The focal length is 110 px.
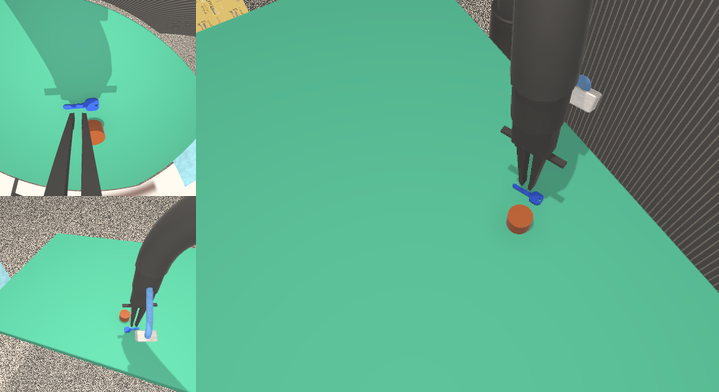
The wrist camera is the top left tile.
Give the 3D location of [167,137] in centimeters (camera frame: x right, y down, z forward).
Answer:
(19.5, 10.6, 24.1)

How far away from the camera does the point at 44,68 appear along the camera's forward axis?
0.115m

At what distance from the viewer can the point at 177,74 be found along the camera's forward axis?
146 millimetres

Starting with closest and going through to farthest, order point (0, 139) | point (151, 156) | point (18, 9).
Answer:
point (18, 9), point (0, 139), point (151, 156)

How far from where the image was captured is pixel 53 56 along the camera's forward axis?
0.109 metres

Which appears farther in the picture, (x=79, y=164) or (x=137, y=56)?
(x=79, y=164)

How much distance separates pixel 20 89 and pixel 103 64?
0.119 meters

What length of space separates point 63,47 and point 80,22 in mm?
36

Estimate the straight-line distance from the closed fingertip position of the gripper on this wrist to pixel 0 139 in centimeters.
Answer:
23.1

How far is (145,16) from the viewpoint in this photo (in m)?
0.583

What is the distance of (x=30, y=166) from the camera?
0.240 metres

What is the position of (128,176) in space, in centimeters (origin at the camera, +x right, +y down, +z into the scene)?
(14.7, 34.6, 37.2)

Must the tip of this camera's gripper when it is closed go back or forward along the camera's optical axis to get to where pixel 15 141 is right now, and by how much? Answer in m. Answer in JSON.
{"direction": "forward", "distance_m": 0.047}

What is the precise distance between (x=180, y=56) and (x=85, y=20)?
1.295m

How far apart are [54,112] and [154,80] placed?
157mm

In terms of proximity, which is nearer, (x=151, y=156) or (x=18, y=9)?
(x=18, y=9)

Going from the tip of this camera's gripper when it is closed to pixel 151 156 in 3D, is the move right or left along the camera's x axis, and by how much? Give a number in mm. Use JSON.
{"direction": "right", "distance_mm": 206}

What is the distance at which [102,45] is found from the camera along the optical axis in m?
0.113

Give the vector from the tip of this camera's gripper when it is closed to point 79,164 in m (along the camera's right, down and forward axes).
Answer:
(-0.020, 0.153, 0.114)

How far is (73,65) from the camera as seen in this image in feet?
0.391

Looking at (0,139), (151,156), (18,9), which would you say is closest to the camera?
(18,9)

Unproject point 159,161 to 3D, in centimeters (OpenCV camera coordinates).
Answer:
(26.3, 26.1, 34.3)

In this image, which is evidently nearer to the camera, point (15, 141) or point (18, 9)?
point (18, 9)

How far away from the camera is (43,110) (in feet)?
0.474

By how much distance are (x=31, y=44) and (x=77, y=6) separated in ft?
0.228

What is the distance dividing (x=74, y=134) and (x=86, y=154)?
0.352ft

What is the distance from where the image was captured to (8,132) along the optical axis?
0.158m
